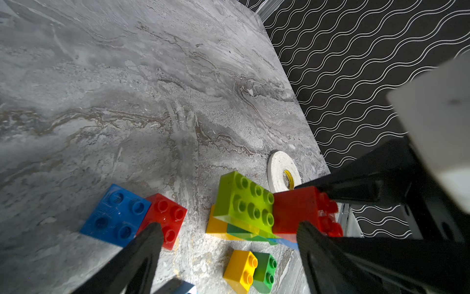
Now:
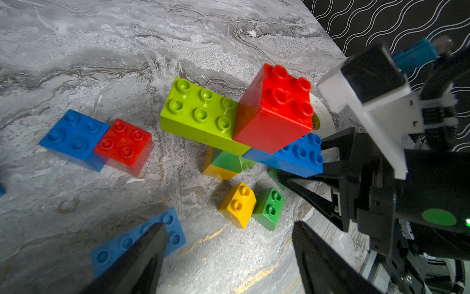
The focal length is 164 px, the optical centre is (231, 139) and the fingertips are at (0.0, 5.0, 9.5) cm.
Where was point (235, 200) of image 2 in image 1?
[246, 271]
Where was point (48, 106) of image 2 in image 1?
[61, 159]
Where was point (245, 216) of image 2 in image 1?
[249, 286]
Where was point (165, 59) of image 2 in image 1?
[184, 109]
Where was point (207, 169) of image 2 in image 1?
[218, 234]
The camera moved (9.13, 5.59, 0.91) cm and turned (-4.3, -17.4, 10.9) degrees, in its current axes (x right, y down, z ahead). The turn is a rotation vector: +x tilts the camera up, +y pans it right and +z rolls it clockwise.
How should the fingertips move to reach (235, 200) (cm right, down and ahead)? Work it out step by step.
In image 1: (246, 271)
Lens distortion: small
With the camera's turn undone = (246, 271) rotated by (4.3, 17.4, -10.9) degrees = (322, 254)
Parallax in x = 322 − 235 = 87 px
Pixels from centre = 322 − 231 = 91 px
Depth = (focal length × move right − pixels from centre × move ahead) ÷ parallax = (164 × 9.13 − 91 × 0.91) ÷ 87 = (1497.32 − 82.81) ÷ 87 = 1414.51 ÷ 87 = 16.3 cm
Right of the camera ≈ 0.4 cm
Down from the camera ≈ 5.6 cm
From the fingertips = (right, down, depth) − fingertips = (0.4, 5.6, 16.3) − (0.0, 5.0, 9.5) = (0.4, 0.6, 6.8) cm
Between the fingers? no
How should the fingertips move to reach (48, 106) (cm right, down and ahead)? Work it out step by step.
In image 1: (61, 159)
Lens distortion: small
With the camera's turn undone = (61, 159) rotated by (4.3, 17.4, -10.9) degrees = (146, 165)
Parallax in x = 146 − 48 = 98 px
Pixels from centre = 146 − 231 = -85 px
Depth = (focal length × move right − pixels from centre × move ahead) ÷ parallax = (164 × 9.13 − (-85) × 0.91) ÷ 98 = (1497.32 − (-77.35)) ÷ 98 = 1574.67 ÷ 98 = 16.1 cm
Right of the camera ≈ -17.9 cm
Down from the camera ≈ -3.0 cm
From the fingertips = (right, down, depth) − fingertips = (-17.9, -3.0, 16.1) − (0.0, 5.0, 9.5) = (-17.9, -8.0, 6.6) cm
Between the fingers? no
